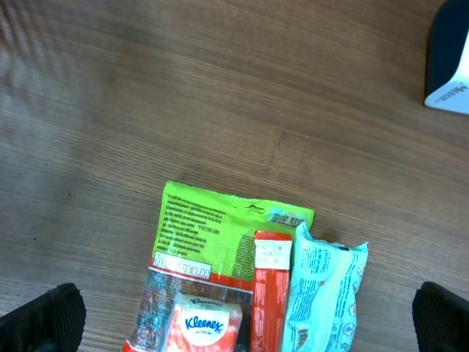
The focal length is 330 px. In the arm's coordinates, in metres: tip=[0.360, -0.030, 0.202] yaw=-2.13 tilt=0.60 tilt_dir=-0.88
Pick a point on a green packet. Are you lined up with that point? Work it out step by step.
Green packet: pixel (210, 219)
Going straight down, the gripper lands at: (200, 248)
Gap right in the picture ≈ 0.008 m
Gap up in the picture ≈ 0.024 m
Picture right, in the arm's axes = (cos(yaw), sin(yaw)) = (cos(-2.13), sin(-2.13)) = (-0.531, -0.848)
Picture up, in the arm's axes = (-sin(yaw), cos(yaw)) = (0.848, -0.531)
Move = gap right * picture right + gap up * picture up = 0.008 * (-0.531, -0.848) + 0.024 * (0.848, -0.531) = (0.016, -0.020) m
New position = tip + move = (0.360, -0.030) + (0.016, -0.020) = (0.376, -0.050) m
Length of the move = sqrt(0.016^2 + (-0.020)^2) = 0.026 m
Lined up (within 0.02 m)? 0.026 >= 0.02, so no
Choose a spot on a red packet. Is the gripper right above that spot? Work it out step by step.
Red packet: pixel (273, 243)
Going straight down, the gripper lands at: (200, 248)
Gap right in the picture ≈ 0.063 m
Gap up in the picture ≈ 0.004 m
Picture right, in the arm's axes = (cos(yaw), sin(yaw)) = (cos(-2.13), sin(-2.13)) = (-0.531, -0.848)
Picture up, in the arm's axes = (-sin(yaw), cos(yaw)) = (0.848, -0.531)
Move = gap right * picture right + gap up * picture up = 0.063 * (-0.531, -0.848) + 0.004 * (0.848, -0.531) = (-0.030, -0.056) m
New position = tip + move = (0.360, -0.030) + (-0.030, -0.056) = (0.330, -0.086) m
Length of the move = sqrt((-0.030)^2 + (-0.056)^2) = 0.064 m
Lined up (within 0.02 m)? 0.064 >= 0.02, so no
